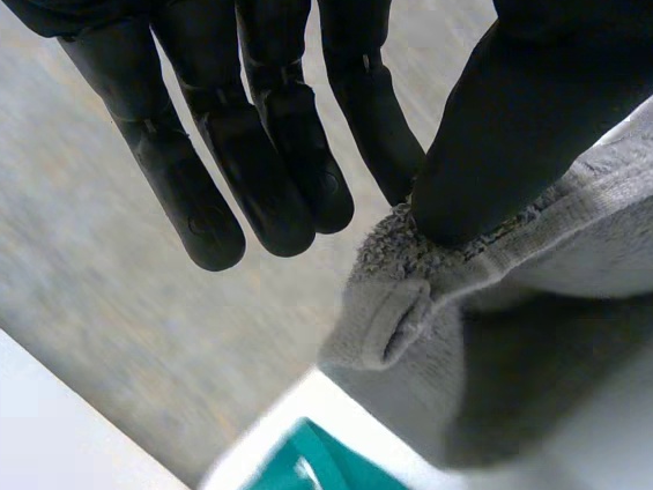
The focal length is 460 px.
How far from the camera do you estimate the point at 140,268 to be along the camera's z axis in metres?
0.565

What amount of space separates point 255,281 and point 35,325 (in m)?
0.269

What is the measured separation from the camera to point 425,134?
2.015ft

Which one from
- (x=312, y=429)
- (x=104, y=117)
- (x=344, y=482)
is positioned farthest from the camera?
(x=104, y=117)

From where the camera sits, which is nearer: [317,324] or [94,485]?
[94,485]

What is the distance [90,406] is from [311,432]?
31.8cm

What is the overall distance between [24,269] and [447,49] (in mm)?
603

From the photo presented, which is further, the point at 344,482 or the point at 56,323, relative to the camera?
the point at 56,323

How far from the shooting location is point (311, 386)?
0.569 metres

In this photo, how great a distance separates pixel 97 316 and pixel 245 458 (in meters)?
0.252

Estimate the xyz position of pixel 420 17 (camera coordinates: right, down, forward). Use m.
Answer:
(0.124, -0.300, 0.600)

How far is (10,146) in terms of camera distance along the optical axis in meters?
0.529

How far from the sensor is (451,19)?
607 millimetres

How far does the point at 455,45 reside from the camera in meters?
0.611

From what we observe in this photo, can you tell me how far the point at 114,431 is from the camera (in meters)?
0.551

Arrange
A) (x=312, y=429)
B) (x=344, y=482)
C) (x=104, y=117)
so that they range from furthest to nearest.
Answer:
(x=104, y=117), (x=312, y=429), (x=344, y=482)

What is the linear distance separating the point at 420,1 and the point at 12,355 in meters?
0.657

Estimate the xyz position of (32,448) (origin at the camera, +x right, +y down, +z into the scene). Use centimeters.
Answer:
(-28.0, 19.5, 43.0)

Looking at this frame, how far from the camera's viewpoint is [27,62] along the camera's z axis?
1.723 ft

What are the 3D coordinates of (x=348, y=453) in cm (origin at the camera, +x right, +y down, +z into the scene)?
(1.8, 17.3, 37.0)

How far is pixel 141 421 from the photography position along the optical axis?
581 mm

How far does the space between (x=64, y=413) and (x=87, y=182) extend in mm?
267
